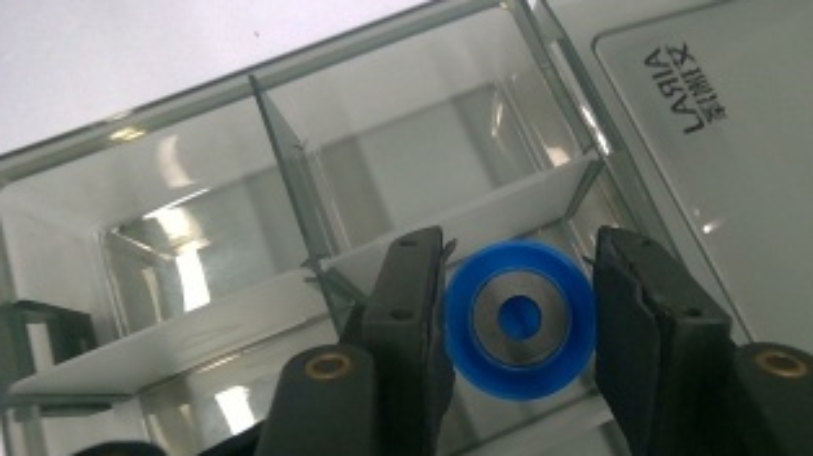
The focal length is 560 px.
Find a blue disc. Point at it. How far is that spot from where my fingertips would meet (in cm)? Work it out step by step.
Where the fingertips would meet: pixel (514, 281), depth ≈ 11.2 cm
Blue disc: pixel (519, 382), depth ≈ 9.3 cm
Forward = object depth − fingertip depth = 9.3 − 11.2 = -1.9 cm
Right of the fingertips ≈ -0.1 cm
Down from the fingertips ≈ 1.5 cm
Distance = √(forward² + right² + down²) = √((-1.9)² + (-0.1)² + 1.5²) = 2.4 cm
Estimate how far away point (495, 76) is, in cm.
16.3
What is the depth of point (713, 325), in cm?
6.6
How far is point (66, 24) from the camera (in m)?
0.175
